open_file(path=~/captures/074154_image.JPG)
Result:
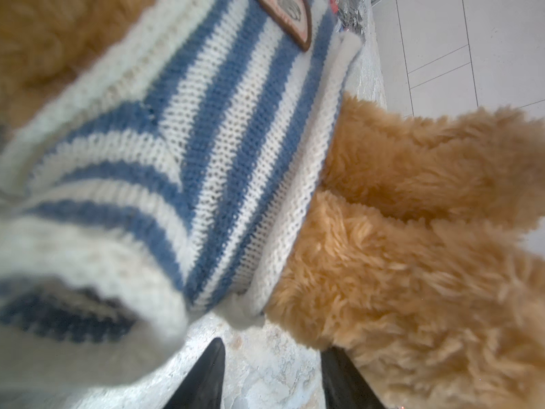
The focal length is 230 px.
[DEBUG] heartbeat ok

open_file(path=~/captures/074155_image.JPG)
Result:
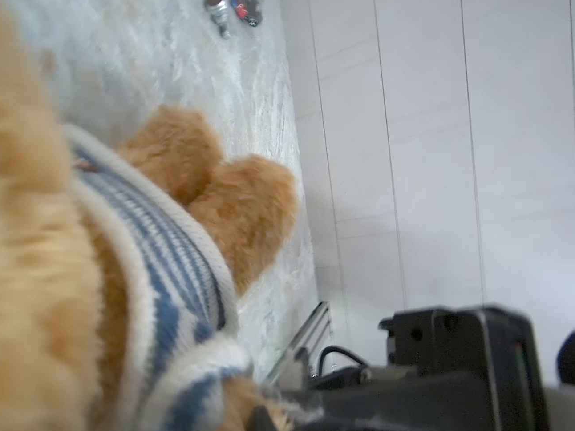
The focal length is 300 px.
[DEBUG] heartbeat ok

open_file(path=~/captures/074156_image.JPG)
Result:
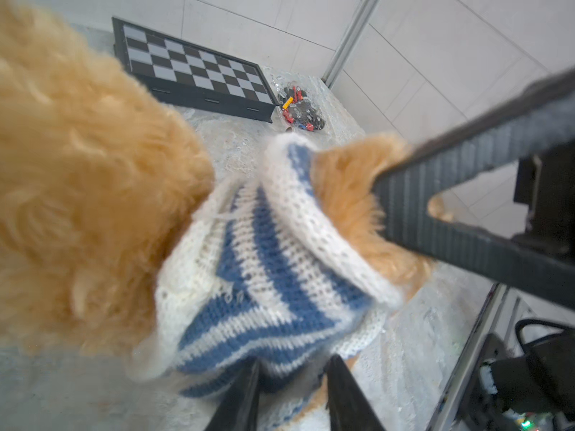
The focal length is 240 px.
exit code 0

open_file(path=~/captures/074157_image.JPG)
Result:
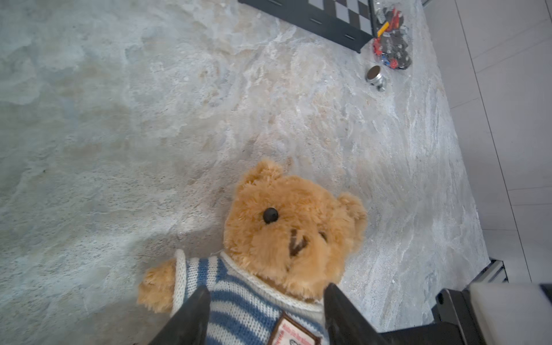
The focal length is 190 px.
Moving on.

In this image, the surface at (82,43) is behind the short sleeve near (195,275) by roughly 0.029 m.
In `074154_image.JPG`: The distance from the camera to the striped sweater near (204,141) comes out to 0.066 m.
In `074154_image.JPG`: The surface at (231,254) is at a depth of 0.072 m.
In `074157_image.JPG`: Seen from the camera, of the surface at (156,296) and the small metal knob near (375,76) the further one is the small metal knob near (375,76).
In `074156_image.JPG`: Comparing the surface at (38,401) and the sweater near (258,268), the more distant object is the surface at (38,401).
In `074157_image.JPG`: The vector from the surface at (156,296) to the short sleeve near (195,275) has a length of 0.032 m.
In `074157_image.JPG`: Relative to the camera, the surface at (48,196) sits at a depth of 0.162 m.
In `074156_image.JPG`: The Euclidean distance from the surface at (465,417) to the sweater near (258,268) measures 0.405 m.
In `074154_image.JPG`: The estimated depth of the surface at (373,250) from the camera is 0.076 m.
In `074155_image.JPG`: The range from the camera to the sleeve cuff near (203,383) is 0.075 m.
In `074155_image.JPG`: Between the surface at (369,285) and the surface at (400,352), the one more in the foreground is the surface at (400,352).
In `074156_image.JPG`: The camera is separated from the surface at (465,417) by 0.293 m.
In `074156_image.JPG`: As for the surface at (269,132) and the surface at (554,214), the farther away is the surface at (269,132).
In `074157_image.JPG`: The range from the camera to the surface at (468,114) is 0.535 m.
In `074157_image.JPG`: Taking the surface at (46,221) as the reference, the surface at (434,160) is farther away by 0.291 m.
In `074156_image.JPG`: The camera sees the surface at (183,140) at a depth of 0.085 m.
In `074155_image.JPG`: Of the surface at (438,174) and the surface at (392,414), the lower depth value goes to the surface at (392,414).
